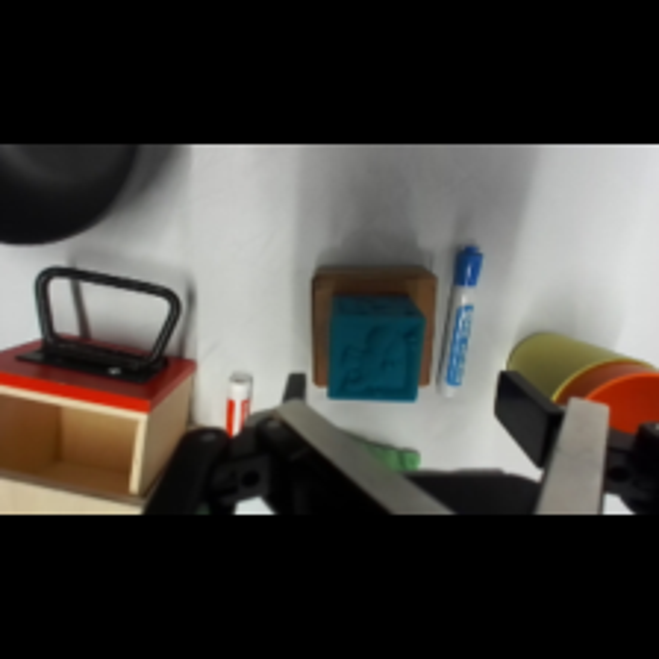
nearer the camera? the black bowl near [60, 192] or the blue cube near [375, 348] the blue cube
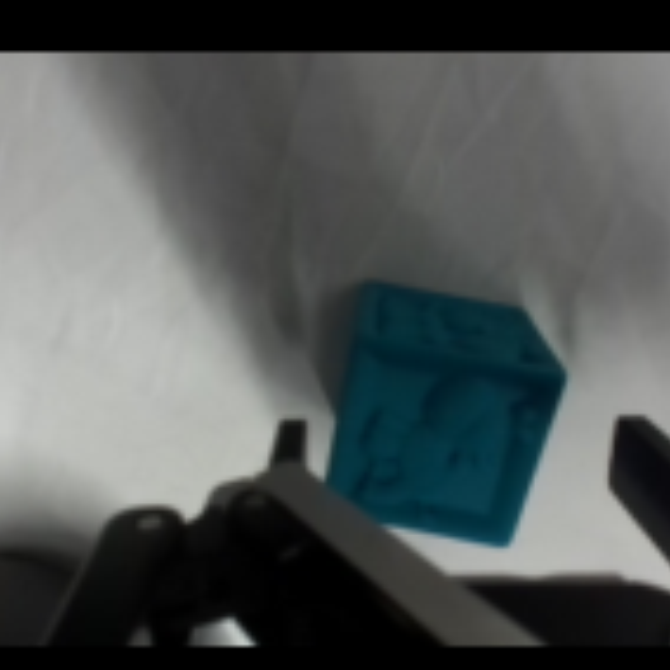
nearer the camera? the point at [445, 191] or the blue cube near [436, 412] the blue cube near [436, 412]
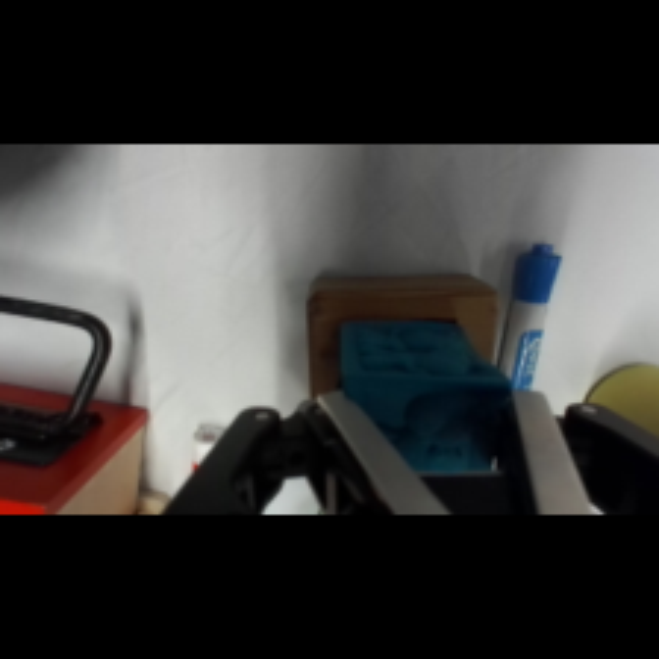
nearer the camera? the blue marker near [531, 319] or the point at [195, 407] the blue marker near [531, 319]
